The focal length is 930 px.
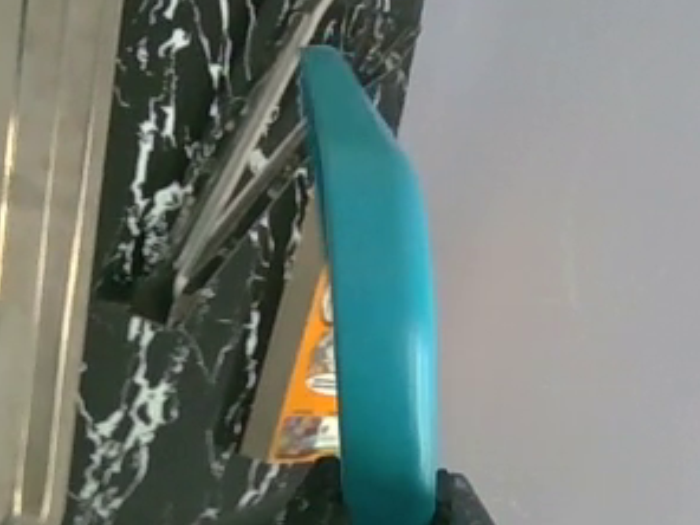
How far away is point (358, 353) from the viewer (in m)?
0.120

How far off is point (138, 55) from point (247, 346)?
20.5 centimetres

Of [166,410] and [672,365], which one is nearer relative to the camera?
[166,410]

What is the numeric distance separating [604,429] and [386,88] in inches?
11.78

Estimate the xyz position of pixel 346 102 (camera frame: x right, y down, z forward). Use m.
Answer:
(0.000, -0.023, 0.141)

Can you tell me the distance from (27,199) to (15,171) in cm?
1.4

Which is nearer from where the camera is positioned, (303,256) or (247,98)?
(247,98)

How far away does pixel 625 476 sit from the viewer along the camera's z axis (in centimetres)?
67.2

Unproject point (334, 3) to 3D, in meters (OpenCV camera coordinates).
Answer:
(-0.008, -0.157, 0.587)

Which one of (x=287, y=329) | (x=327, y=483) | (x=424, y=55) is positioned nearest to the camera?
(x=327, y=483)

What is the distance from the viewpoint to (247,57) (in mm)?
523

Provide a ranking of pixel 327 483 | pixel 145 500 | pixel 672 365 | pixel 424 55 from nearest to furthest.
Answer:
pixel 327 483, pixel 145 500, pixel 672 365, pixel 424 55

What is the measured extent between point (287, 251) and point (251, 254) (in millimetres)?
41

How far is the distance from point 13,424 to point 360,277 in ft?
1.142

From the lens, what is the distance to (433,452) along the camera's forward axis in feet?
0.400

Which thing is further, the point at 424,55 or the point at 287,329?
the point at 424,55

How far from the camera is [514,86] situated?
70.7 centimetres

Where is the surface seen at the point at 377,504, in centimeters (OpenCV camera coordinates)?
(0.4, 3.2, 12.0)

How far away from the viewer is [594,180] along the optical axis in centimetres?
68.1

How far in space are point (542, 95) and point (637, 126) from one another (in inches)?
2.94

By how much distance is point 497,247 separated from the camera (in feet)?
2.343

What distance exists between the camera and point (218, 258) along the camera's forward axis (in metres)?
0.514

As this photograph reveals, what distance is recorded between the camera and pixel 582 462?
0.687 meters
